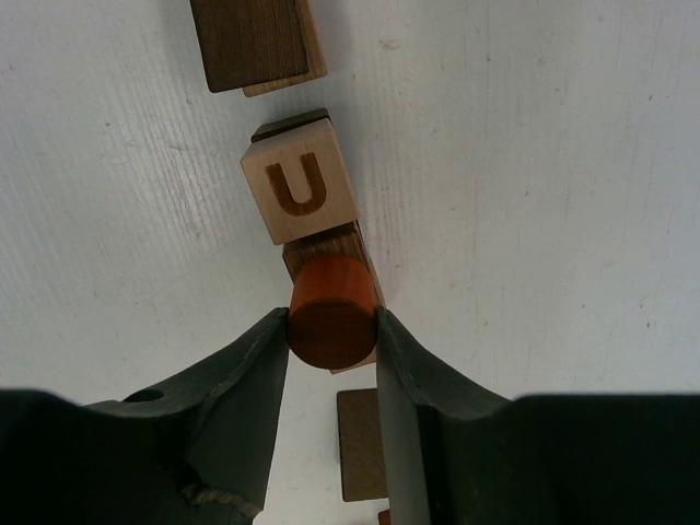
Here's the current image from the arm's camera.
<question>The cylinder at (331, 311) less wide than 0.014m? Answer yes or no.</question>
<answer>no</answer>
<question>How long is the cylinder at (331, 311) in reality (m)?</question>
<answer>0.041</answer>
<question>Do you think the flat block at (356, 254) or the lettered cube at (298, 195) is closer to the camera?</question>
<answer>lettered cube</answer>
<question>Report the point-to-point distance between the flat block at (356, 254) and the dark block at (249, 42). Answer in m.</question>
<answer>0.077</answer>
